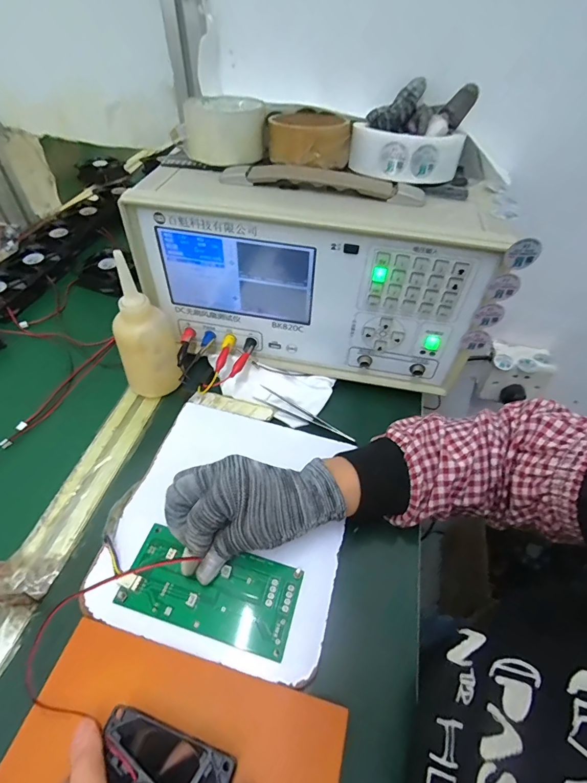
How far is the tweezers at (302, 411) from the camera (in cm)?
43.3
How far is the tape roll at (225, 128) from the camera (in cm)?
40.7
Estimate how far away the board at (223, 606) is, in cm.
31.1
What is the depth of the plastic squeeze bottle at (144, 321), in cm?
41.3
